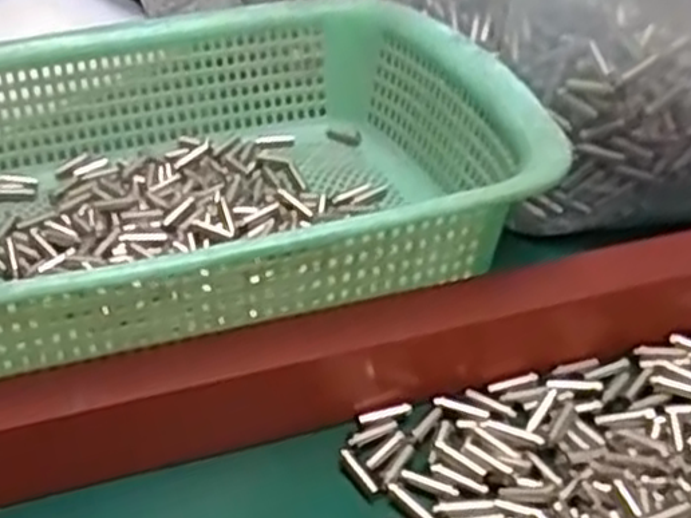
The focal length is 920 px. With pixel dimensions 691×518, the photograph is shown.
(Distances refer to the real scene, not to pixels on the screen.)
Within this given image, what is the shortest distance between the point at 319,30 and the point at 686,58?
0.19m

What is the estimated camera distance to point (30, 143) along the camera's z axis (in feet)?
1.57

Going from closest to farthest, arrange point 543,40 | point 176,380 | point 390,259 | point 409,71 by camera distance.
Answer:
point 176,380 → point 390,259 → point 543,40 → point 409,71

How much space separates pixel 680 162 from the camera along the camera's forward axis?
1.366 feet

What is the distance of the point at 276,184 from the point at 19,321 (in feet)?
0.66

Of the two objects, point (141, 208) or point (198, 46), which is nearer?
point (141, 208)

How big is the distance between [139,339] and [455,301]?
0.395 feet

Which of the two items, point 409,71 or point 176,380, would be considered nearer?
point 176,380

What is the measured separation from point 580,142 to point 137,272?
0.696ft

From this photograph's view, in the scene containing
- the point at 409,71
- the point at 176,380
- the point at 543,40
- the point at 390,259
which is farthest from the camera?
the point at 409,71

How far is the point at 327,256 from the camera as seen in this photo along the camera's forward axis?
34.3 centimetres

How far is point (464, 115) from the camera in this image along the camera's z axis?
433mm

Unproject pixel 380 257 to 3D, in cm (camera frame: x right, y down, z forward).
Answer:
(1.3, -0.1, 35.3)

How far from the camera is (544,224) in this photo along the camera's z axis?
0.45m

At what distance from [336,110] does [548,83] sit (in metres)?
0.14

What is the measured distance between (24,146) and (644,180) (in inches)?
12.18

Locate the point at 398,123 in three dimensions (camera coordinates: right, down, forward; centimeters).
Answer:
(2.8, -7.3, 50.0)

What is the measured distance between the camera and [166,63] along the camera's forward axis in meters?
0.49

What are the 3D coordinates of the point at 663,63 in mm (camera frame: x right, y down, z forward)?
(134, -83, 402)

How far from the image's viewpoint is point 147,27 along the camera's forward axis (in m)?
0.48

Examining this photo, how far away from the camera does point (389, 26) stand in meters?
0.48

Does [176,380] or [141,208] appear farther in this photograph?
[141,208]

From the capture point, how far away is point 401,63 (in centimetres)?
48.5
